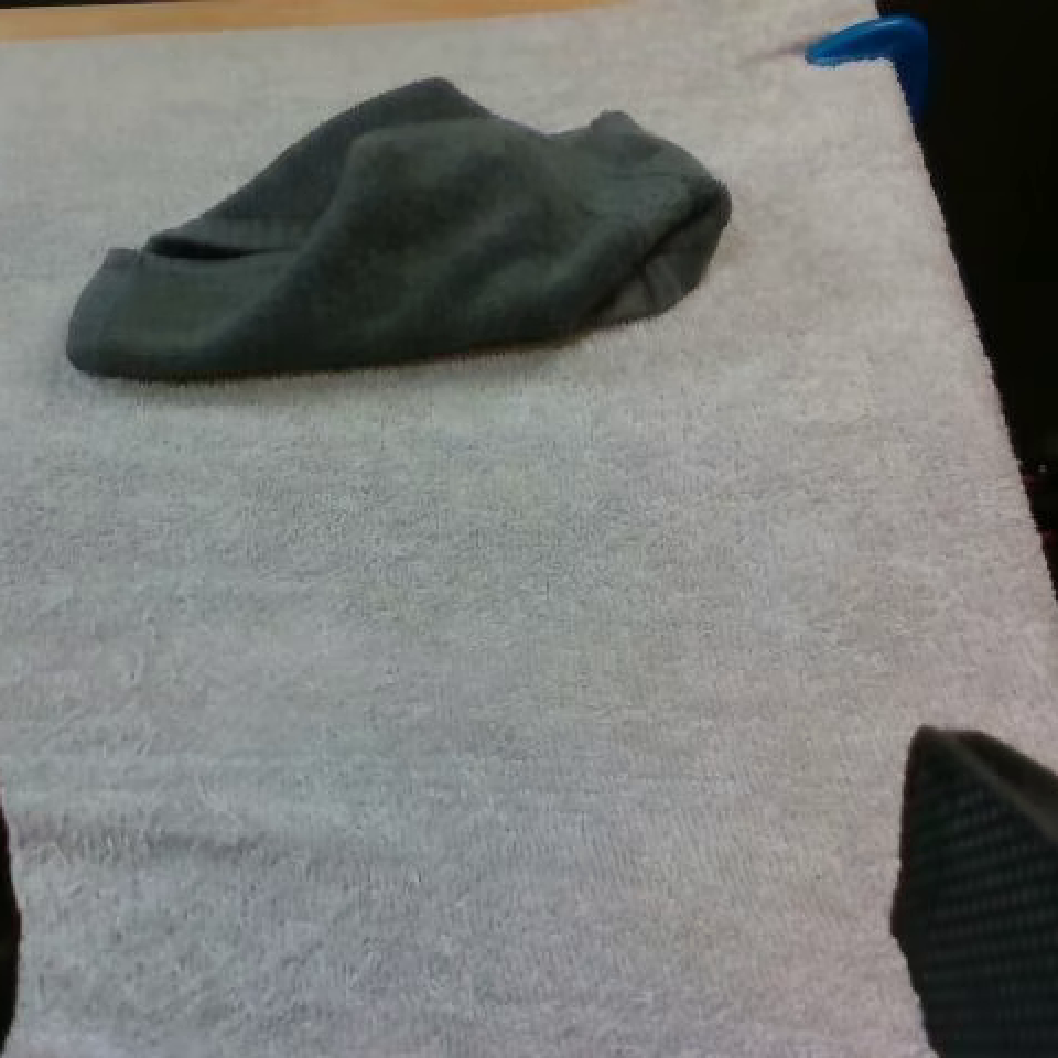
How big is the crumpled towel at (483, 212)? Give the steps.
Actual span ≈ 25.0 cm
Edges: (99, 267), (716, 179)
Span in the image = sqrt((716 - 99)^2 + (267 - 179)^2) = 623 px
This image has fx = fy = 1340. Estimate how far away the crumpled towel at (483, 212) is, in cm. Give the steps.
Distance from the camera = focal length * actual span / span in the image = 1340 * 25.0 / 623 = 53.8 cm
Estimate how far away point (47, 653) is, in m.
0.45
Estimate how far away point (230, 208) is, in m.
0.56
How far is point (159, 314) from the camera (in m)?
0.53
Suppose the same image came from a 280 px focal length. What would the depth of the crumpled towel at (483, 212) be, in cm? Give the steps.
Distance from the camera = focal length * actual span / span in the image = 280 * 25.0 / 623 = 11.2 cm
